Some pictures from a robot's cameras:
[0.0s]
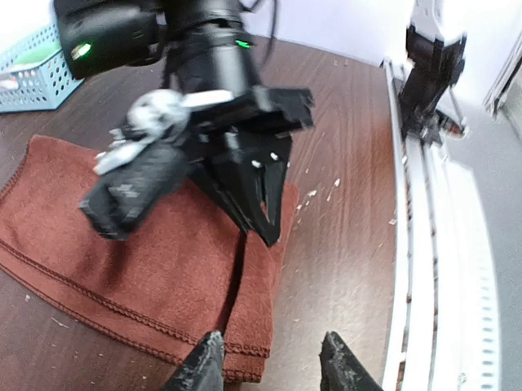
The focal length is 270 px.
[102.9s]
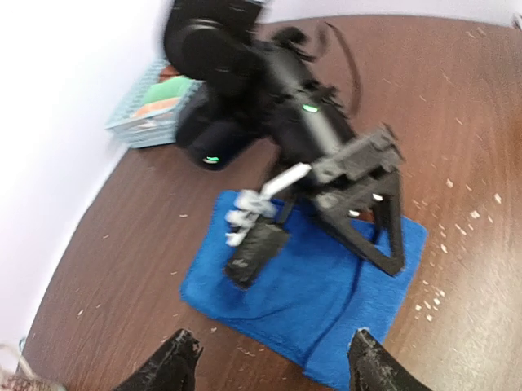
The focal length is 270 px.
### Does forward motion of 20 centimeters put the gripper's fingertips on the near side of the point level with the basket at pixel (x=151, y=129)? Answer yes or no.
yes

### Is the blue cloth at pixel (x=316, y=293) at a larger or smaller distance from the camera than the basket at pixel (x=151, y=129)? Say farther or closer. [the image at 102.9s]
closer

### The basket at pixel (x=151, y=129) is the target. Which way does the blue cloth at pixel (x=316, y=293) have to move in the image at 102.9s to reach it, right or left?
left

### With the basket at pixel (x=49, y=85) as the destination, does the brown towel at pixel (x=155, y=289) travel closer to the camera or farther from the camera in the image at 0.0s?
farther

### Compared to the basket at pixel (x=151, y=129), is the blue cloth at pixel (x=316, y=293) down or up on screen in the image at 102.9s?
down

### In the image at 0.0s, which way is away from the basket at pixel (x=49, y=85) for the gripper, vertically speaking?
down

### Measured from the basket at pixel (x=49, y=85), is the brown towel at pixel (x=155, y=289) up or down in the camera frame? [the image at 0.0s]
down

